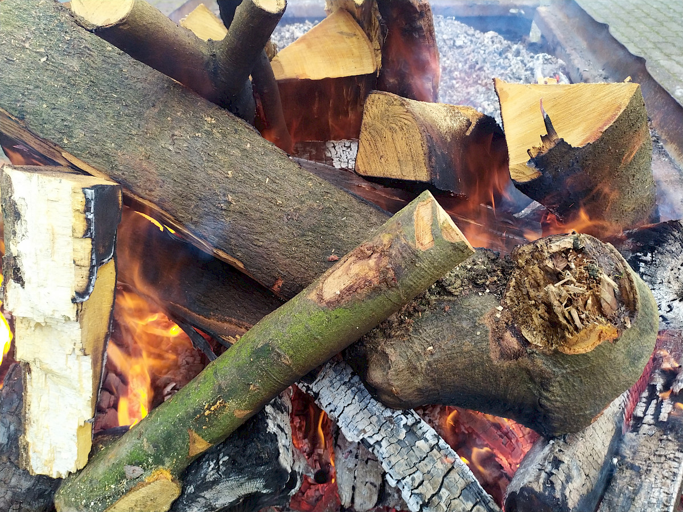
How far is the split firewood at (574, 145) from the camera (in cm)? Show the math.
Endpoints: (507, 153), (651, 153)
Actual span ≈ 17.0 cm
Apparent span = 651 - 507 = 144 px
Focal length ≈ 500 px
Distance from the camera = focal length * actual span / apparent span = 500 * 17.0 / 144 = 59.0 cm
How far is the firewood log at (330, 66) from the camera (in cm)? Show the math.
Endpoints: (339, 9), (339, 139)
Actual span ≈ 23.1 cm
Apparent span = 139 - 9 = 130 px
Distance from the camera = focal length * actual span / apparent span = 500 * 23.1 / 130 = 88.8 cm
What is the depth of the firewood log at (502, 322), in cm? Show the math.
Endpoints: (345, 349), (654, 349)
Actual span ≈ 31.1 cm
Apparent span = 654 - 345 = 309 px
Distance from the camera = focal length * actual span / apparent span = 500 * 31.1 / 309 = 50.3 cm
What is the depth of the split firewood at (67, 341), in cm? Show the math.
Endpoints: (59, 168), (59, 477)
Actual span ≈ 33.3 cm
Apparent span = 477 - 168 = 309 px
Distance from the camera = focal length * actual span / apparent span = 500 * 33.3 / 309 = 53.9 cm
